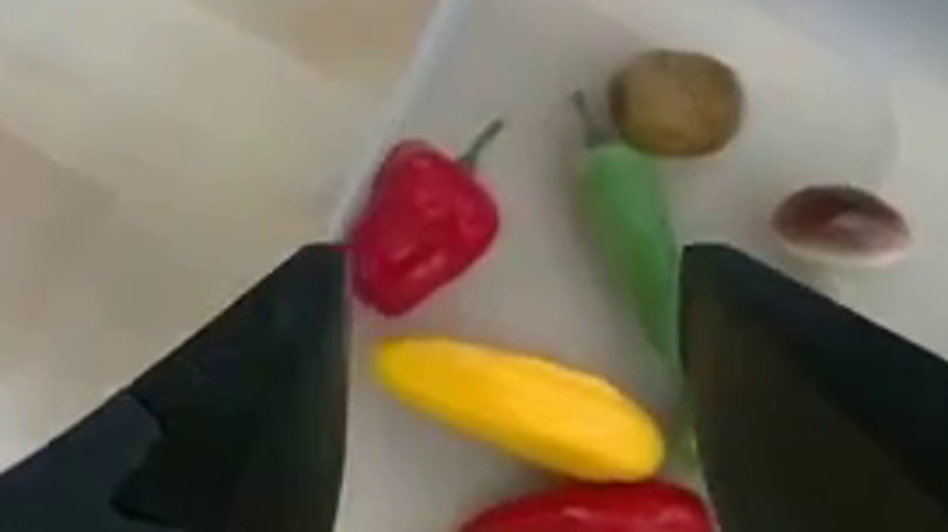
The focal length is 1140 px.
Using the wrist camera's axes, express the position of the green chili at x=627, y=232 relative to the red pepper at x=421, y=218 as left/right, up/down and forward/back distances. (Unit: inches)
right by 1.7; down by 0.2; forward by 0.6
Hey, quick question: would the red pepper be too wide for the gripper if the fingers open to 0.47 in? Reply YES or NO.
YES.
